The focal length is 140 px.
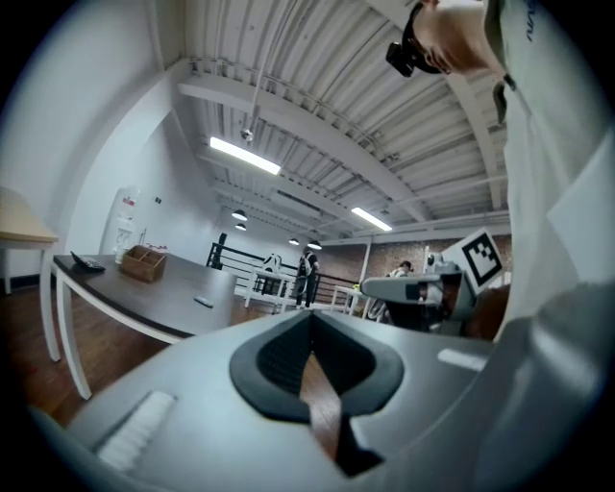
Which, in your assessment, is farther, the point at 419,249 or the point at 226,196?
the point at 226,196

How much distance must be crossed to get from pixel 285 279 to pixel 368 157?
8.751 ft

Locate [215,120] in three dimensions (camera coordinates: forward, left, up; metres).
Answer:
(1.871, 1.668, 2.220)

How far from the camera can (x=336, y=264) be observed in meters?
5.824

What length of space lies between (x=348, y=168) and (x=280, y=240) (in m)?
3.892

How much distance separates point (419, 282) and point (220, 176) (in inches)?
210.73

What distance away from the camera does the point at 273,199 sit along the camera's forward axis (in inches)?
161.71

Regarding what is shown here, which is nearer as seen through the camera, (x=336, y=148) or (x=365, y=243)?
(x=336, y=148)

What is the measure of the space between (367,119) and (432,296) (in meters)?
2.263

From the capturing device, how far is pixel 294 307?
12.083 feet

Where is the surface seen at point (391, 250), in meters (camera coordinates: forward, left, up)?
(4.095, -2.538, -0.200)

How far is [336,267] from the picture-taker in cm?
578.2

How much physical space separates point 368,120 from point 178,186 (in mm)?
3888

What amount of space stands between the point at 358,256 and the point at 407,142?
401.8 cm

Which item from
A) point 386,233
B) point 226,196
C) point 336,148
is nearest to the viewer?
point 336,148

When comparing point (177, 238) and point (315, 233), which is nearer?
point (177, 238)

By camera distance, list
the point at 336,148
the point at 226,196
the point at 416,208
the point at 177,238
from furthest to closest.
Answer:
the point at 226,196 > the point at 177,238 > the point at 416,208 > the point at 336,148

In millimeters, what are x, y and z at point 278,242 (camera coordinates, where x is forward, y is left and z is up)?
(5672, 1204, 47)

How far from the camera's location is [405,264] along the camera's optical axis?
243.4 cm

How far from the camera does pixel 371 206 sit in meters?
3.649

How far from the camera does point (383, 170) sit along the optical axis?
218.7cm

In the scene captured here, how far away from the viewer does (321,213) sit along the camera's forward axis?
15.198 feet

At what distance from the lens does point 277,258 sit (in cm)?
290.3
